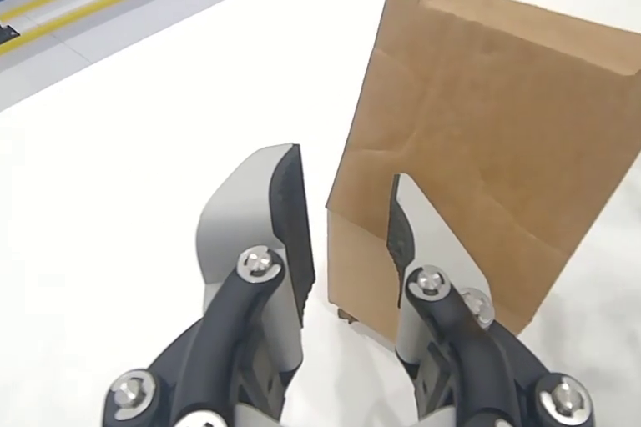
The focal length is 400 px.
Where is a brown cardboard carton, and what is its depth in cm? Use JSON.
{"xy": [519, 114], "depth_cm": 11.8}
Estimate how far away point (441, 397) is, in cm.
7.8
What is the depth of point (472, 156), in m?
0.13
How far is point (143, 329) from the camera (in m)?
0.22
